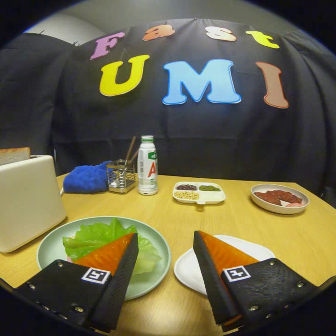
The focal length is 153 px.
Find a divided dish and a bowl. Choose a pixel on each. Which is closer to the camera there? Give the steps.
Divided dish: at (200, 192), depth: about 46.2 cm
Bowl: at (278, 198), depth: about 38.3 cm
Comparison: 38.3 < 46.2
Answer: bowl
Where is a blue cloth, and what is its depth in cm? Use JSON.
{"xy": [87, 178], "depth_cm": 46.3}
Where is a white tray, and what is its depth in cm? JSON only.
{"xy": [185, 270], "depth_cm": 17.3}
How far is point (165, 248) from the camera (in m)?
0.202
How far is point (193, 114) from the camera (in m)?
0.604
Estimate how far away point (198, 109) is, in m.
0.591
